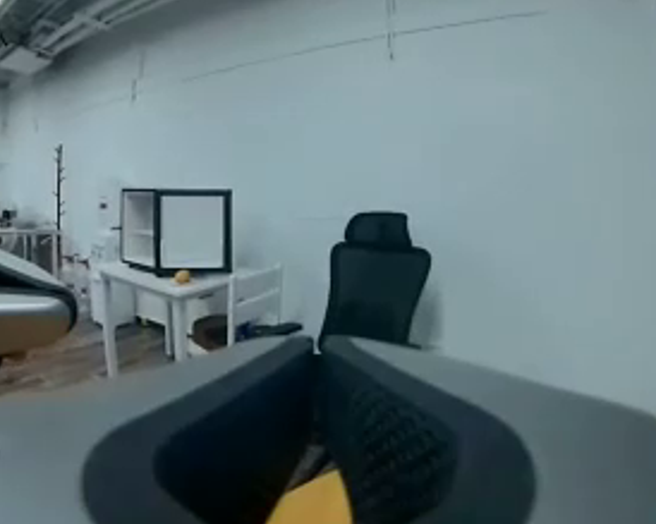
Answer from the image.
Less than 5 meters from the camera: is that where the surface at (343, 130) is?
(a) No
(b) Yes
b
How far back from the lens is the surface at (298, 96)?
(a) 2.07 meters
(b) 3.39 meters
a
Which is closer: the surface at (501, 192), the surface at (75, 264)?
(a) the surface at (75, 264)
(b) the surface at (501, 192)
b
